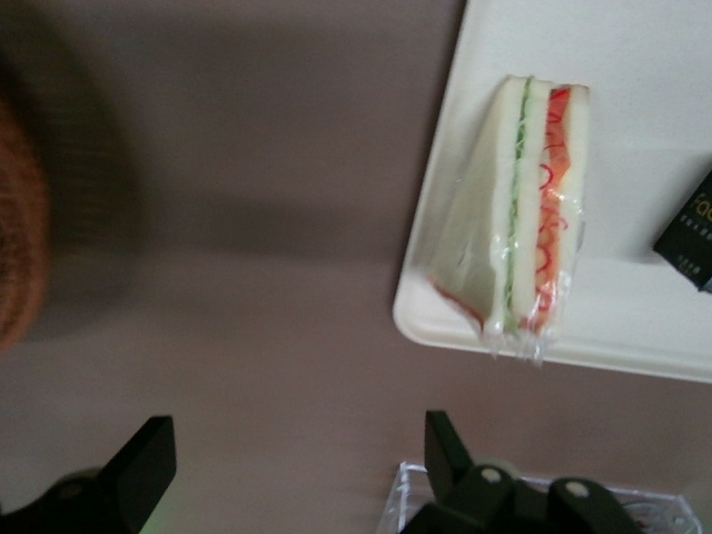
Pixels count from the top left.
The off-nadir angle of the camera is 31°.
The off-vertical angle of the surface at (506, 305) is 54°.
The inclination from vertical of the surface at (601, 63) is 89°.
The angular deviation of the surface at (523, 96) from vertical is 39°.
